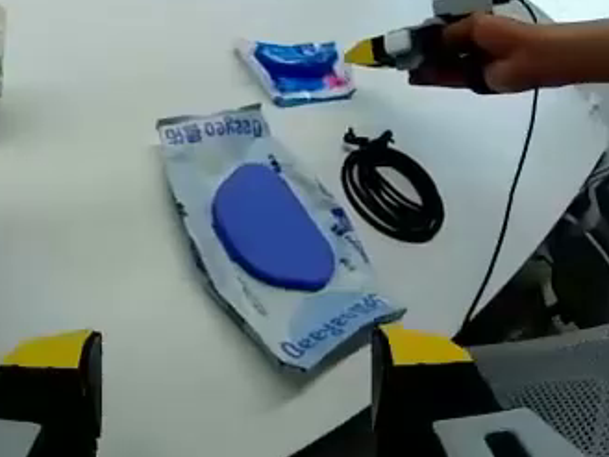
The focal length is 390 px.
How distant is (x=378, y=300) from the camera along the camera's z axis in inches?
10.69

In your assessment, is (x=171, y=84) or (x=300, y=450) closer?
(x=300, y=450)

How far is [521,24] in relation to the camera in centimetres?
28.1

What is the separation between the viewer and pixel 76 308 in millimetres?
193

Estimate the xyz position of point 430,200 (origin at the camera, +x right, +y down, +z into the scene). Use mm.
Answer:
(125, -24, 374)

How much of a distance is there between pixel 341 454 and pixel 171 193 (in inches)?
8.34

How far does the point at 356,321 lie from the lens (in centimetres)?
24.2

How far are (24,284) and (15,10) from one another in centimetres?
35.3

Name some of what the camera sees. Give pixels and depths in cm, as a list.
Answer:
- large pouch (274, 232): 27.1 cm

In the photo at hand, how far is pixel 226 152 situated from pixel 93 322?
0.17 m

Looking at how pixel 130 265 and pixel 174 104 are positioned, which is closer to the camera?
pixel 130 265

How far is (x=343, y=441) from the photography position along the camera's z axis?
0.720ft

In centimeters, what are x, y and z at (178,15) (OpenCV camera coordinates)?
(-15.3, -26.5, 41.9)

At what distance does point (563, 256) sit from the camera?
1157 millimetres

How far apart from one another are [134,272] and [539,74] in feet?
1.19

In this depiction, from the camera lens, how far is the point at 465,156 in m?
0.48

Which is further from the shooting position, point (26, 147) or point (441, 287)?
point (441, 287)

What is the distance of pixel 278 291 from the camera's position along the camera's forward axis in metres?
0.25
